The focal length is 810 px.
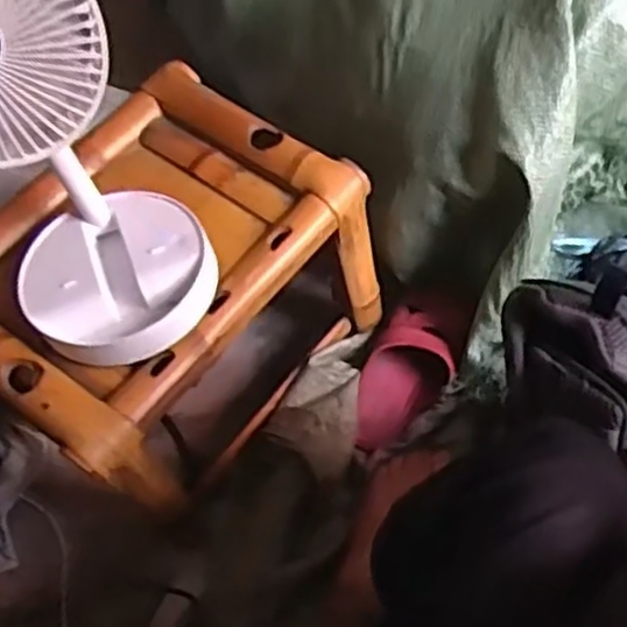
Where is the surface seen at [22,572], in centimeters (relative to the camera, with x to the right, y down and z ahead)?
(-30.8, 28.1, 87.2)

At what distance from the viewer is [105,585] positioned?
0.83 metres

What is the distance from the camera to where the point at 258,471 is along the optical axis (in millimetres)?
836

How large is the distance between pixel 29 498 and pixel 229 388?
25.4 centimetres

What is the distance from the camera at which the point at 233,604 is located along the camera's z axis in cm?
76.4

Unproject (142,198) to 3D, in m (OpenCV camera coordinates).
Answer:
(-0.148, -0.096, 0.773)

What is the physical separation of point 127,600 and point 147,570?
35 mm

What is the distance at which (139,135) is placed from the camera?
87.6 centimetres

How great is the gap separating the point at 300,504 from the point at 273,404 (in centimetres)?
14.2

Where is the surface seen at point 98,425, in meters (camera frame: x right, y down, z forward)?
(-0.171, 0.095, 0.673)

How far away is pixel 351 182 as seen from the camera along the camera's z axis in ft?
2.58

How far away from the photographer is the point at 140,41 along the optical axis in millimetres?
1256

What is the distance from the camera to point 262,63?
97.5 centimetres

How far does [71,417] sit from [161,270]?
0.15 metres

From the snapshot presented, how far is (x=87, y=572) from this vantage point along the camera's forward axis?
84.9 cm

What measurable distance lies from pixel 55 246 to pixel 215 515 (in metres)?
0.30

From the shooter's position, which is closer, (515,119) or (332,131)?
(515,119)

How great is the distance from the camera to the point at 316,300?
1.02m

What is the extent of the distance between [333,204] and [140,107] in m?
0.24

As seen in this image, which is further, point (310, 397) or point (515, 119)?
point (310, 397)
